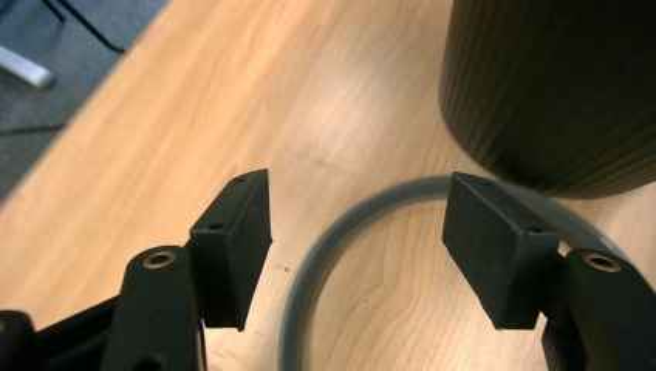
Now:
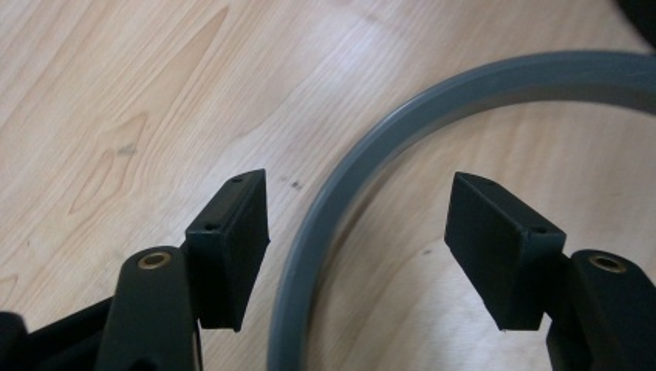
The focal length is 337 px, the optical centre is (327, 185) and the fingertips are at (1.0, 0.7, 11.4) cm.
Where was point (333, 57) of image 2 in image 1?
[300, 189]
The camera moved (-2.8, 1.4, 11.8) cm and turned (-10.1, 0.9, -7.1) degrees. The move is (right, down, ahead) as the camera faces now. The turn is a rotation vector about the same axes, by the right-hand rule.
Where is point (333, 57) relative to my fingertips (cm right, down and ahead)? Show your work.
In image 1: (300, 189)
Lens distortion: small
Corrected for the turn = (300, 189) rotated by (10.1, -0.9, 7.1) degrees = (298, 125)
Parallax in y = 125 - 57 = 68 px
Pixels from centre = 125 - 185 = -60 px
Depth = (focal length × move down - pixels from centre × move ahead) / parallax = (337 × 1.4 - (-60) × 11.8) / 68 = (471.8 - (-708)) / 68 = 1179.8 / 68 = 17.3 cm
Right of the camera = (x - centre x) × depth / focal length = (333 - 327) × 17.3 / 337 = 0.3 cm
Down from the camera = (y - centre y) × depth / focal length = (57 - 185) × 17.3 / 337 = -6.6 cm
Offset = (right, down, depth) - fingertips = (0.3, -6.6, 17.3) - (1.0, 0.7, 11.4) = (-0.7, -7.3, 5.9) cm
Between the fingers? no
